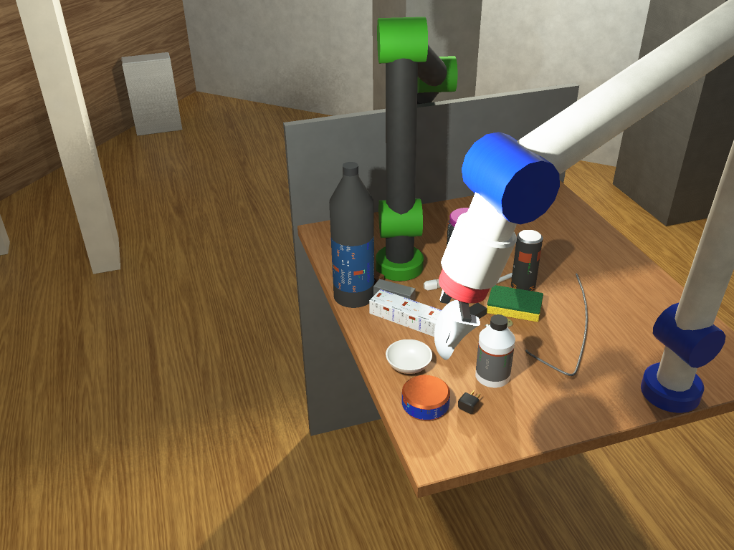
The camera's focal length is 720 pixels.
[INFO] the bottle at column 352, row 240 depth (from camera): 1.4m
[INFO] farther object (the box at column 404, row 311 | the bowl at column 444, row 329): the box
[INFO] distance from camera to pixel column 239, row 362: 2.5m
[INFO] pixel column 411, row 147 camera range: 1.5m
